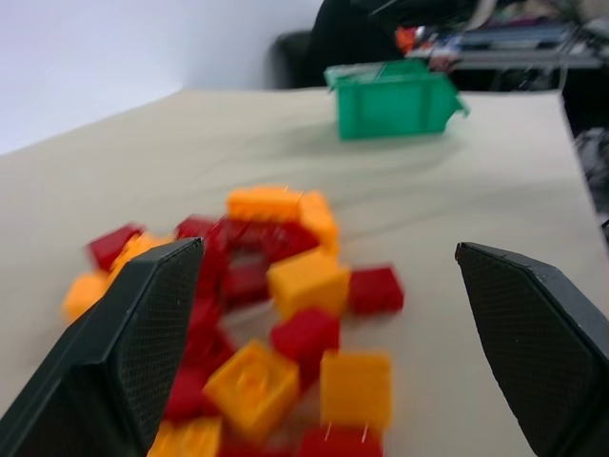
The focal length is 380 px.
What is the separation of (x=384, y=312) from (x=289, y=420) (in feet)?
0.286

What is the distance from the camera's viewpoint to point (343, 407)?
153 millimetres

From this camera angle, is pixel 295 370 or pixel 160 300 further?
pixel 295 370

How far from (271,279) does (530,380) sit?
0.158m

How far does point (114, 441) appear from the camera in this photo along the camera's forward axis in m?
0.062

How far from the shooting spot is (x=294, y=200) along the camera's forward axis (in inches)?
11.19

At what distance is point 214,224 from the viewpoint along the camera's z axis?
27.4cm

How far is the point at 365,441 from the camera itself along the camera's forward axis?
0.446ft

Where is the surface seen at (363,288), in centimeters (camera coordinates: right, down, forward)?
(3.5, 3.4, 22.4)

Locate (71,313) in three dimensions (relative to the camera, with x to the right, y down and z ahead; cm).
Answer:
(-13.4, 4.8, 21.4)

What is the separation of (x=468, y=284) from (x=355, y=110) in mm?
417

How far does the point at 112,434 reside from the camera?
6.2cm

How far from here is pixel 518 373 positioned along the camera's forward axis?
0.247 feet

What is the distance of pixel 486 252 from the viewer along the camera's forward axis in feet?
0.292

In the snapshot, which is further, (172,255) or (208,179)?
(208,179)

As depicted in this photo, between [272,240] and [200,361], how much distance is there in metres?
0.104

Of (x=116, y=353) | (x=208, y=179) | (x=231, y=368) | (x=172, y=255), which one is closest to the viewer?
(x=116, y=353)

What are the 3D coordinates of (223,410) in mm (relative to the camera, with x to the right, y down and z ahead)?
(-34, 75, 155)

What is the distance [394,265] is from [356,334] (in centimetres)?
6.9

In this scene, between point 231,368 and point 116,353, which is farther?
point 231,368

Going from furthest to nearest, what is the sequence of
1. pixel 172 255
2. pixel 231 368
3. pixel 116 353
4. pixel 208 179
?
pixel 208 179, pixel 231 368, pixel 172 255, pixel 116 353

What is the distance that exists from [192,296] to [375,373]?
97 millimetres

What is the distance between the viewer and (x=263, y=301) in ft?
0.790
